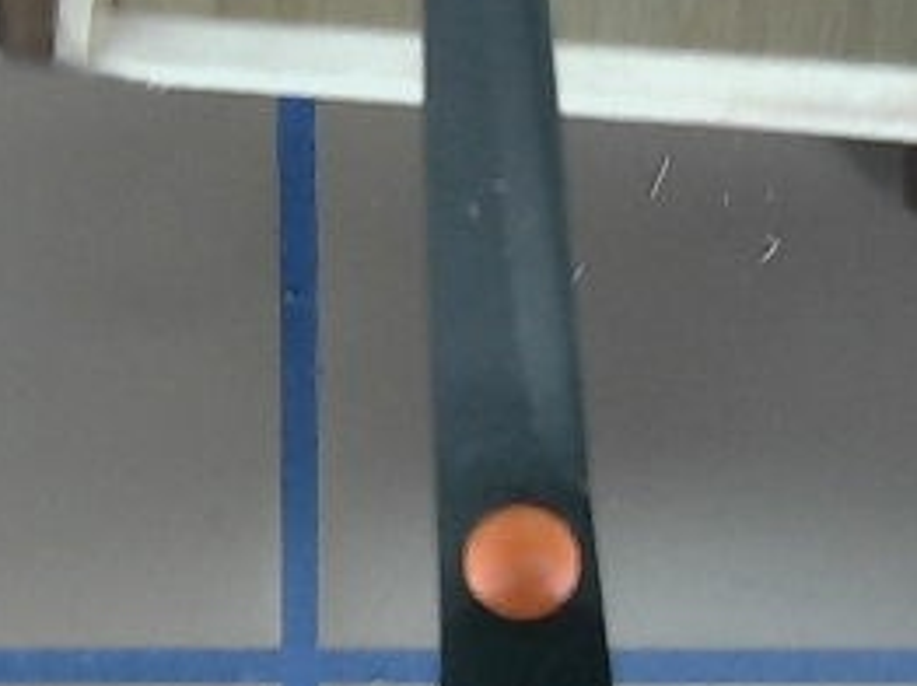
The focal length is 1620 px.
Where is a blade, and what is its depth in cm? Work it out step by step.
Position in the image: (523, 680)
Edge pixels: (427, 201), (560, 197)
Size in pixels = sqrt((560 - 427)**2 + (201 - 197)**2) = 133 px
True size ~ 1.2 cm
Depth = focal length * true size / size in pixels = 1620 * 1.2 / 133 = 14.6 cm
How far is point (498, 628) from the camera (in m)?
0.137
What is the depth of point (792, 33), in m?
0.341
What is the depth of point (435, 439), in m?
0.140
